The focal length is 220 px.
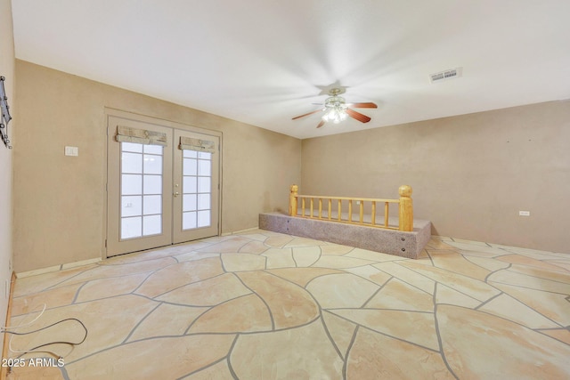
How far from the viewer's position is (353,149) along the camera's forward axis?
5.61 meters

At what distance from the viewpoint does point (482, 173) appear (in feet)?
13.5

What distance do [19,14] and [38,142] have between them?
55.0 inches

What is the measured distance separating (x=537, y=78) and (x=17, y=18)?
560cm

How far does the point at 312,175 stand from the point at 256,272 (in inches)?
162

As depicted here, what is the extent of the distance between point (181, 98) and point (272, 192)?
2.98 meters

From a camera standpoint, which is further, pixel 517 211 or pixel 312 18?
pixel 517 211

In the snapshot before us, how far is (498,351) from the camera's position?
1.44 metres

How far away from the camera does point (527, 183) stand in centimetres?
374

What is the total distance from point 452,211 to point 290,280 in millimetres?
3859

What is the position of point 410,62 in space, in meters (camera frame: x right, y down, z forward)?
(1.41, -1.43, 2.47)

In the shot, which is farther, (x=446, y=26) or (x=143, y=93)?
(x=143, y=93)

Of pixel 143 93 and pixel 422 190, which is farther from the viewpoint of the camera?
pixel 422 190

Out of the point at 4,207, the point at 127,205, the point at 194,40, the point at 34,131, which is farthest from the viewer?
the point at 127,205

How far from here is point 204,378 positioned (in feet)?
4.04

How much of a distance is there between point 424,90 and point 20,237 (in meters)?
5.51

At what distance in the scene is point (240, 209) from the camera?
502 centimetres

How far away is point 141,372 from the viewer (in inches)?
50.0

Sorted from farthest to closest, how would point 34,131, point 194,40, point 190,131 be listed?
1. point 190,131
2. point 34,131
3. point 194,40

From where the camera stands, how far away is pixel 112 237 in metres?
3.22

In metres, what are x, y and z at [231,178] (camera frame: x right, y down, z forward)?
(-1.18, -0.25, 4.80)

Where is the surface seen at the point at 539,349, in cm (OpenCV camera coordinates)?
(169, 106, 146)

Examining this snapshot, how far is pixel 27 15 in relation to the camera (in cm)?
185
